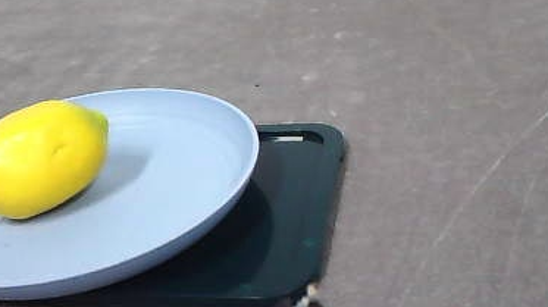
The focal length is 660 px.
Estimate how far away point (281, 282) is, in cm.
30.9
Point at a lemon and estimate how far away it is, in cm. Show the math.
Pixel: (43, 153)
Endpoints: (16, 110), (62, 201)
Size in pixels = √((62 − 16)² + (201 − 110)²) = 102 px
Physical size ≈ 5.5 cm
Distance from the camera = focal length × physical size / size in pixels = 660 × 5.5 / 102 = 35.6 cm
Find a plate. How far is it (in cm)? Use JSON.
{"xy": [184, 147], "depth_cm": 41.2}
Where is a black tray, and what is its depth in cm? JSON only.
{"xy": [262, 256], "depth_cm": 32.8}
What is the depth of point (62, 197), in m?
0.357
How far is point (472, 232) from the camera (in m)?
0.333
